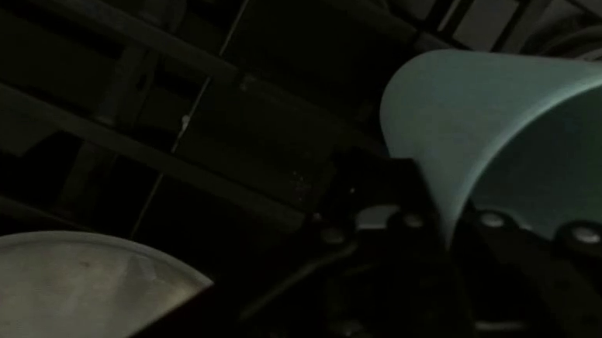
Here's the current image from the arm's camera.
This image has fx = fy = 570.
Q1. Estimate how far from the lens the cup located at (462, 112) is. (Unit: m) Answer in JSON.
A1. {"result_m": 0.15}

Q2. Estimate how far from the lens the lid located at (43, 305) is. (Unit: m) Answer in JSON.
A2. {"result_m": 0.29}

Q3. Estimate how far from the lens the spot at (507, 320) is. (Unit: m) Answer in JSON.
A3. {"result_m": 0.10}

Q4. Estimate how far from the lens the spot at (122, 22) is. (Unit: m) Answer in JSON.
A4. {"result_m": 0.23}

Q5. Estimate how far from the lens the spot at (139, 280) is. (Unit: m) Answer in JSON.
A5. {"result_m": 0.28}

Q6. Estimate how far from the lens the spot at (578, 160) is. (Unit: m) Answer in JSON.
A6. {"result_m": 0.20}

